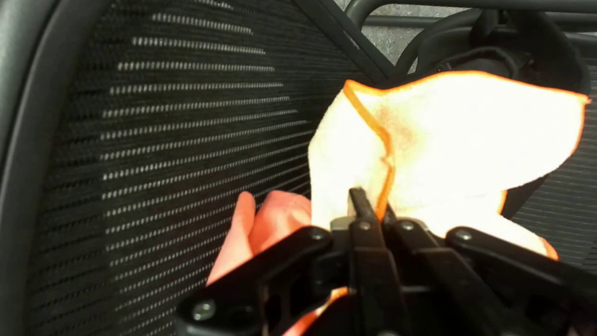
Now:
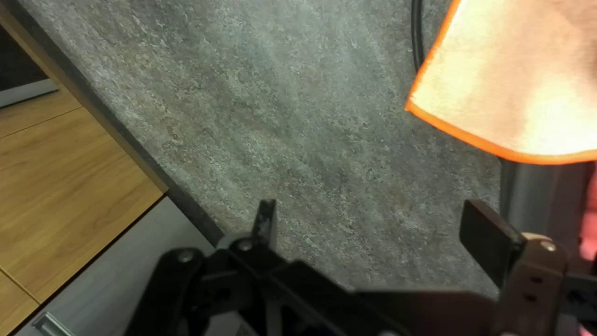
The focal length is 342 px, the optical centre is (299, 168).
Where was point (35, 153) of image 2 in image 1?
out of view
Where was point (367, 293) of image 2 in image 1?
on the gripper
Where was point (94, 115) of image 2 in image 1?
out of view
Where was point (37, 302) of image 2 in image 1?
out of view
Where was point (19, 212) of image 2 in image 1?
out of view
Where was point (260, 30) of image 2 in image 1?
hidden
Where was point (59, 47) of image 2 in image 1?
out of view
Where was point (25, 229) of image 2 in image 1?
out of view
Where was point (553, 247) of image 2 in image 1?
on the gripper
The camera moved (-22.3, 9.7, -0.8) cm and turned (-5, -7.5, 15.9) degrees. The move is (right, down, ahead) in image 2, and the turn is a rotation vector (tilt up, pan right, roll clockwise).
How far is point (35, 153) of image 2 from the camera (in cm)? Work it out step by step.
Same point in image 1: out of view, so can't triangulate
Depth by eye ≈ 114.5 cm
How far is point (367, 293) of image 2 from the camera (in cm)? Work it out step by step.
Same point in image 1: it moves with the camera, so can't triangulate
Depth by eye ≈ 9.2 cm
